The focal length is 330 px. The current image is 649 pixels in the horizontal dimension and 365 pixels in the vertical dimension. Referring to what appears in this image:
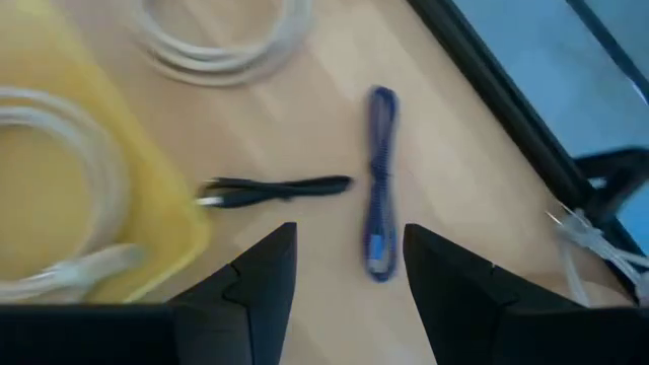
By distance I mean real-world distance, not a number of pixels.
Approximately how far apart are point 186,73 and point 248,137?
7.0 cm

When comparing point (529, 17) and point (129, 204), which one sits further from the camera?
point (529, 17)

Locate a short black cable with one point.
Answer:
(275, 188)

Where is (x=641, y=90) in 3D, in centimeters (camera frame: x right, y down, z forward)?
(130.4, -36.7, 133.7)

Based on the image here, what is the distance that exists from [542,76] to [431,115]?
130.8cm

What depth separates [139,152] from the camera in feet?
0.80

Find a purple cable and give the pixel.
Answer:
(380, 183)

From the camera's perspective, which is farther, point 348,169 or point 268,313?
point 348,169

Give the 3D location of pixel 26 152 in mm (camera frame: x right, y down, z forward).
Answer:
(-211, -20, 232)

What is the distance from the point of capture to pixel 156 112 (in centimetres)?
25.2

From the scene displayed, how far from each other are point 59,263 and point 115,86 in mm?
131

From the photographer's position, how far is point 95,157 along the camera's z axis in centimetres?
22.9

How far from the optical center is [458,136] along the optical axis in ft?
0.93

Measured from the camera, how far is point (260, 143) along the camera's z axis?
26.0 cm

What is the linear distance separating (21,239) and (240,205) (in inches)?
5.91

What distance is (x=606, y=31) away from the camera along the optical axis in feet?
4.41

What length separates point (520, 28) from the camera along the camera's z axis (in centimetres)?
128.8

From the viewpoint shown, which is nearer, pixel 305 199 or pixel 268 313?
pixel 268 313

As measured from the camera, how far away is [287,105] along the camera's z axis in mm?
267
